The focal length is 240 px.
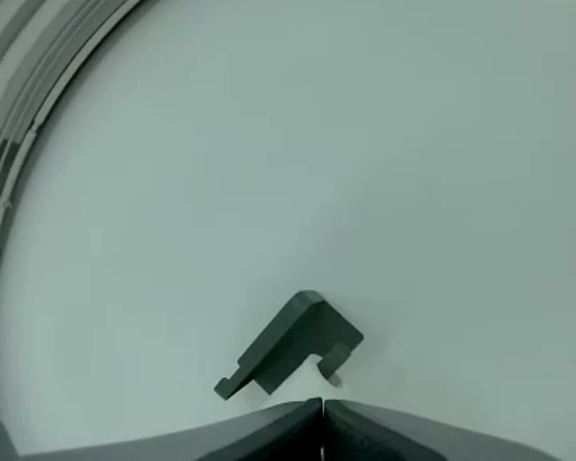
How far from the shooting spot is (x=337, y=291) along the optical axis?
12.81 inches

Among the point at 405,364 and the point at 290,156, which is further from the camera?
the point at 290,156

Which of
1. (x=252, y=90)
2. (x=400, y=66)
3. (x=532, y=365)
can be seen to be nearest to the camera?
(x=532, y=365)

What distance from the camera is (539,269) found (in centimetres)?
24.1

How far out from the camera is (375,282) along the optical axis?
0.313 meters

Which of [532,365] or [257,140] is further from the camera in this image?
[257,140]

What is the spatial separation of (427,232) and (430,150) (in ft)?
0.448

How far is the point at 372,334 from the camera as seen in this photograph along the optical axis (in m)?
0.296

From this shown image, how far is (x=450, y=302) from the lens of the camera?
27.4 centimetres

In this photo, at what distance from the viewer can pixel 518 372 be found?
212 mm

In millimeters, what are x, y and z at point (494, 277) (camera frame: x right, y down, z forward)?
(297, 56, 262)

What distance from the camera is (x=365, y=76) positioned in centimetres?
40.7

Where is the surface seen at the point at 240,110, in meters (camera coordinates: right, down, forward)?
(-0.098, -0.241, 0.468)

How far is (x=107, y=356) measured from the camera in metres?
0.445

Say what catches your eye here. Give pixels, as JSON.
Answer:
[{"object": "holder", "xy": [290, 343]}]

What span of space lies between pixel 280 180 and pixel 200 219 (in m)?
0.161

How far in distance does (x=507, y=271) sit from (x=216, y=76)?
2.274 feet

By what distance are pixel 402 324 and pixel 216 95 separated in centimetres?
57.8
